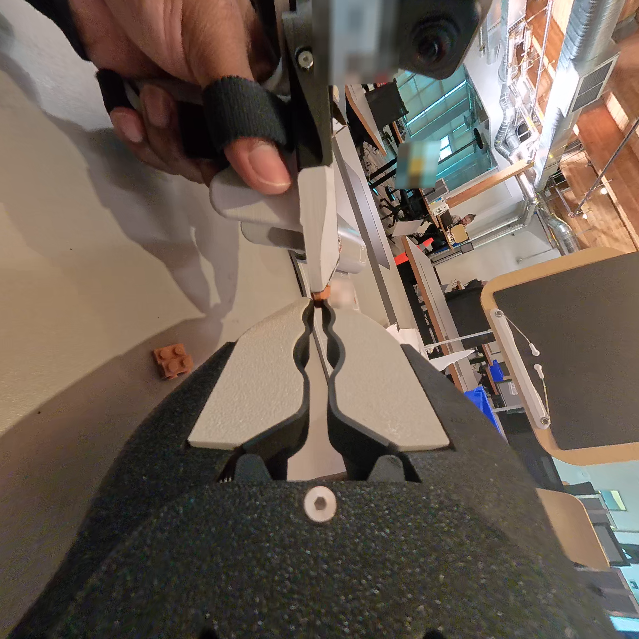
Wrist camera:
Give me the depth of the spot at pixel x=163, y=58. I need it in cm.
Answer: Estimated at 11.2 centimeters.
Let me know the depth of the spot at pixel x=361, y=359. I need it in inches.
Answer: About 3.5 inches.
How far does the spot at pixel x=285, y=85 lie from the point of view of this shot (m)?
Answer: The depth is 0.125 meters.
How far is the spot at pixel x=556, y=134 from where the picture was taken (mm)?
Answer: 3891 millimeters.
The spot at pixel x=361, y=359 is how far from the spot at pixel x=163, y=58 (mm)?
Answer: Roughly 148 millimeters in a straight line.
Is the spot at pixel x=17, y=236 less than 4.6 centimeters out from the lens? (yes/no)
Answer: no
